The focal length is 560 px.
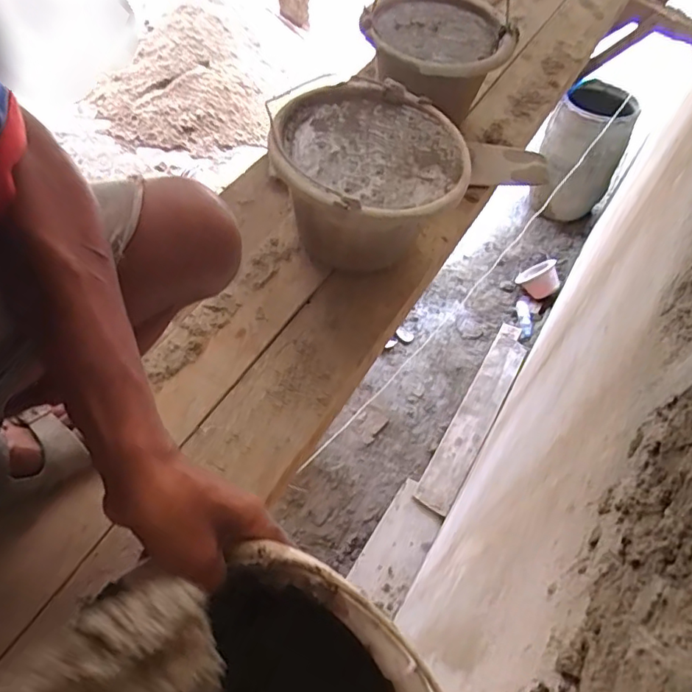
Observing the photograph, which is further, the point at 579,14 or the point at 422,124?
the point at 579,14

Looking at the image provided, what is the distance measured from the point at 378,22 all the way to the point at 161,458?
2.859ft

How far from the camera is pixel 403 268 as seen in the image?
83.1 cm

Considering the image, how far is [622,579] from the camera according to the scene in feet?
1.462

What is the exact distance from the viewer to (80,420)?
0.334 m

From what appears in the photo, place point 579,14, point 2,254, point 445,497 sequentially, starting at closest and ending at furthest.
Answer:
point 2,254 → point 579,14 → point 445,497

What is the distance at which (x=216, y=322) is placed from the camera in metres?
0.748

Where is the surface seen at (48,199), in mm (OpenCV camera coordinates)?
(-177, -87, 330)

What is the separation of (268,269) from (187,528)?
0.528 meters

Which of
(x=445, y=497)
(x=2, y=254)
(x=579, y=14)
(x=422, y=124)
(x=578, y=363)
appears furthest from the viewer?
(x=445, y=497)

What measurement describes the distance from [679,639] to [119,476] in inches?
13.57

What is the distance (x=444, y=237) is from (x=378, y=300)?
0.174m

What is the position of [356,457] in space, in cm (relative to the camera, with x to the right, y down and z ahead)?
(5.3, 55.8, 277.9)

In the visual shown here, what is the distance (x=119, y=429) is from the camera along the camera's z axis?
1.044 feet

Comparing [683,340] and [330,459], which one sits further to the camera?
[330,459]

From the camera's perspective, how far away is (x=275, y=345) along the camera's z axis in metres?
0.737

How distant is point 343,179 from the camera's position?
687 mm

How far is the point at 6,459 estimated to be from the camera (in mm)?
573

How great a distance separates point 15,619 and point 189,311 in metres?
0.393

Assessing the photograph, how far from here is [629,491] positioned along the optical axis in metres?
0.539

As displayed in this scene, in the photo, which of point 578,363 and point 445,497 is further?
point 445,497

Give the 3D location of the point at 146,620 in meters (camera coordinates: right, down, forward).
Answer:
(-0.087, 0.119, 0.241)

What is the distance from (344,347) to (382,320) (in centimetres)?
7.3
